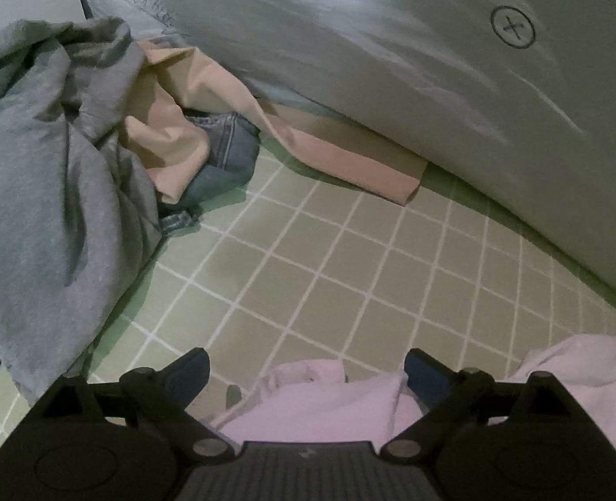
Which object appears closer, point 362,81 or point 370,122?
point 362,81

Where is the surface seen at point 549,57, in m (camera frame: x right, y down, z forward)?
(0.144, -0.120, 0.131)

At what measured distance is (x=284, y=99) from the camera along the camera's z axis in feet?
1.050

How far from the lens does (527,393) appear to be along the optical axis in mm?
72

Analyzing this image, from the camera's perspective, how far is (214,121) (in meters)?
0.300

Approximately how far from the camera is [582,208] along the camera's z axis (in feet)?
0.628

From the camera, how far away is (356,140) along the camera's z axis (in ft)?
0.989

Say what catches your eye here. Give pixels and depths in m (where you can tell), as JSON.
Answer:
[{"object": "white garment", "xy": [329, 403]}, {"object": "green mat", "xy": [351, 262], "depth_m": 0.233}]

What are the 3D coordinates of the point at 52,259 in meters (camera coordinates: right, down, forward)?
(-0.156, 0.003, 0.156)

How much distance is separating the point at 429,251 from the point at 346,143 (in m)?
0.132

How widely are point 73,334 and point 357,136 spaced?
29.0 cm

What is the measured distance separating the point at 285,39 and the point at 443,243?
0.212 m

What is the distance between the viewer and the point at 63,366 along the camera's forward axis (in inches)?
6.12

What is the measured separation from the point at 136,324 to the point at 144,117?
171mm

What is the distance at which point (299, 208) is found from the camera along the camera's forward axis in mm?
263

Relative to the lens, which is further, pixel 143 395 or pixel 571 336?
pixel 571 336

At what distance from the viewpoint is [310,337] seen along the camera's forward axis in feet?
0.651

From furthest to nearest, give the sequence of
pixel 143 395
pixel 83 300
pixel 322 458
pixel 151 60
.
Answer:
pixel 151 60 > pixel 83 300 > pixel 143 395 > pixel 322 458
